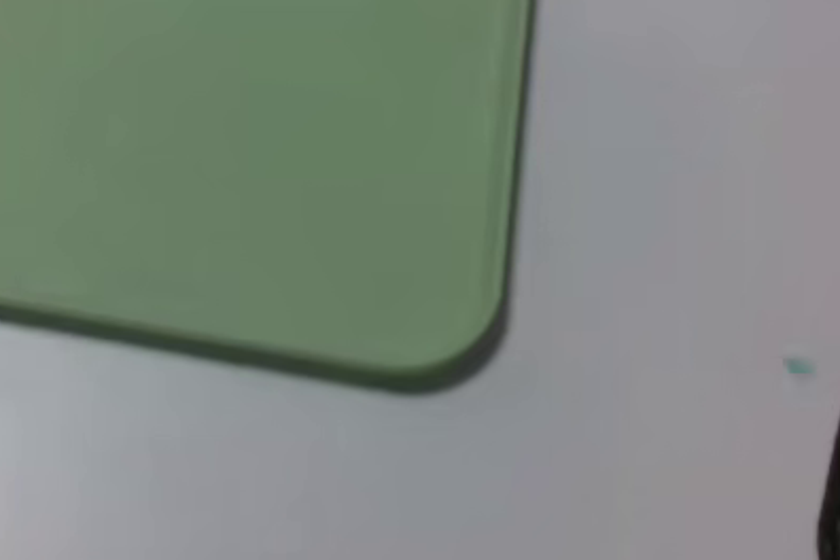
Am I to the right of the tray located at (128, 37), meaning I should slide left? True or false? true
How far does the tray located at (128, 37) lie from the point of view of this shot? 0.443 m
